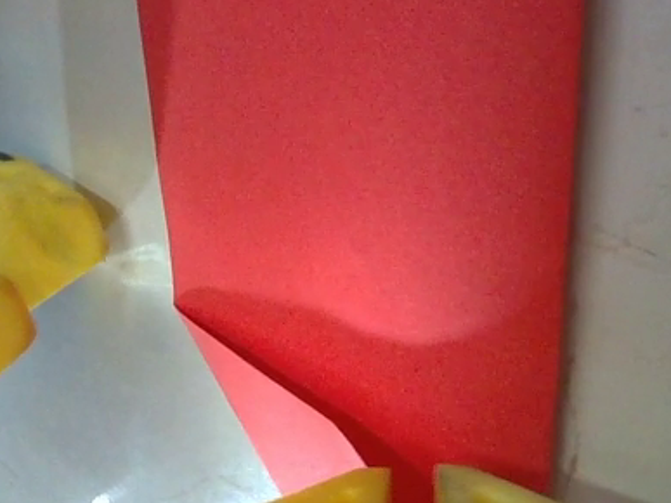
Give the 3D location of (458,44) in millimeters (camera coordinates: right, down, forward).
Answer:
(17, -28, 90)

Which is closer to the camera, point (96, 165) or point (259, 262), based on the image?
point (259, 262)

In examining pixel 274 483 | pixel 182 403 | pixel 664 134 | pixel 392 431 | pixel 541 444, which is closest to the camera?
pixel 664 134

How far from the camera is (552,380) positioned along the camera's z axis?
93 millimetres

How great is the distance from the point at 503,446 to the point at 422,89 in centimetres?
5.5

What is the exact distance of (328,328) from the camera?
12.5 centimetres

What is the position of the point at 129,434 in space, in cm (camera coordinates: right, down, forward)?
(-6.0, 5.4, 20.6)

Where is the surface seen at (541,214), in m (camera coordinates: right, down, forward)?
(0.027, -0.005, 0.088)

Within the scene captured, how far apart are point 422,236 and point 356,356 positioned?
2.9 centimetres

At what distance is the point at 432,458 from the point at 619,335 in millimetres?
43

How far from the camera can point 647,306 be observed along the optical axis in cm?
8.1

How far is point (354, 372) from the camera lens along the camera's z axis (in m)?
0.12

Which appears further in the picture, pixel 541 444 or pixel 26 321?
pixel 26 321

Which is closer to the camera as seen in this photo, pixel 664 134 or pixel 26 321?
pixel 664 134

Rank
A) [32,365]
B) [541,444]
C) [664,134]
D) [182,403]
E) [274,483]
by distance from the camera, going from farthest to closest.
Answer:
[32,365] → [182,403] → [274,483] → [541,444] → [664,134]

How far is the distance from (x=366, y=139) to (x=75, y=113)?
9.7 cm

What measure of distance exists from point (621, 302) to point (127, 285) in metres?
0.13

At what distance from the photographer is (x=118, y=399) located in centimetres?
20.4

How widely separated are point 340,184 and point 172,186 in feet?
0.16

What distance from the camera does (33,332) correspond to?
5.27 inches

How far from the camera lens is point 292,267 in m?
0.13

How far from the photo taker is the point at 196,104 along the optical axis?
137 mm

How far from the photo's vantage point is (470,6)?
0.287 feet
